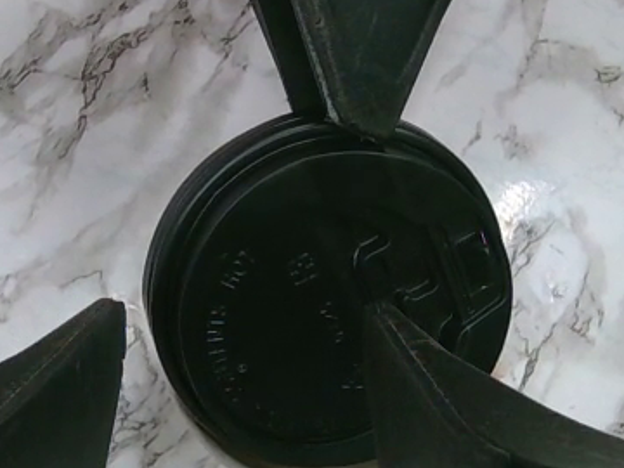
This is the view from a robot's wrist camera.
| camera range to point x=560, y=28 | 33.2 centimetres |
| point x=318, y=300 to point x=439, y=226 straight line | 3.3 centimetres |
| dist point x=224, y=299 to point x=501, y=73 | 22.3 centimetres |
| depth difference (point x=501, y=73 farther than point x=318, y=300) | 16.9 centimetres |
